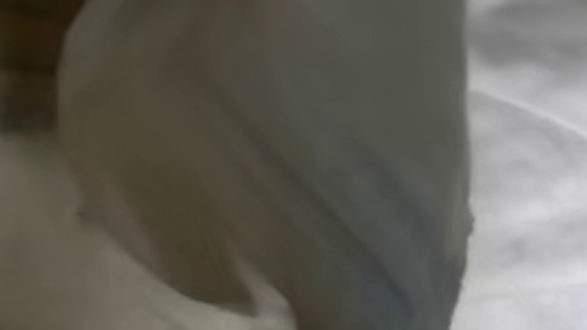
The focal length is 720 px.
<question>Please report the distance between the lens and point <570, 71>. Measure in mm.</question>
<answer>Depth: 158 mm.</answer>
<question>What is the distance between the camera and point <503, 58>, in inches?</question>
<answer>The depth is 6.1 in.</answer>
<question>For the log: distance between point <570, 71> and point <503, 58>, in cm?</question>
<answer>The distance is about 1.7 cm.</answer>
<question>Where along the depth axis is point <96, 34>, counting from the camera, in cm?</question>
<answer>I'd estimate 12.8 cm.</answer>
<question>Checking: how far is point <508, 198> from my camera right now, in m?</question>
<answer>Around 0.165 m.</answer>
